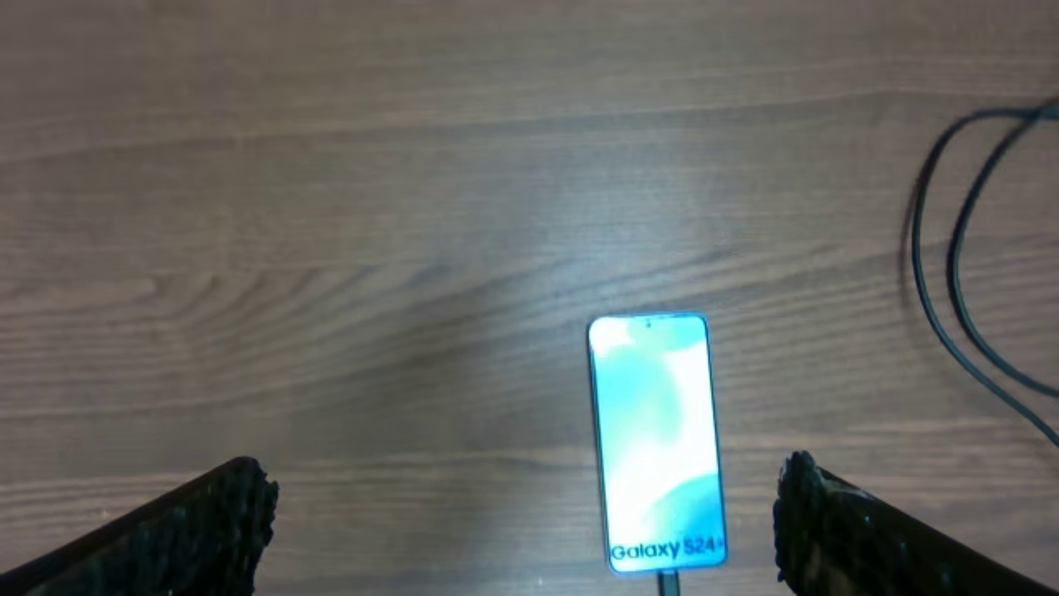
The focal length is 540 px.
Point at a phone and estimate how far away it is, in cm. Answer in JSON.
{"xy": [649, 348], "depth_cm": 33.8}
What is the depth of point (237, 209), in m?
0.343
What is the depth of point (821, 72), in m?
0.359
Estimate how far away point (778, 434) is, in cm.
34.6
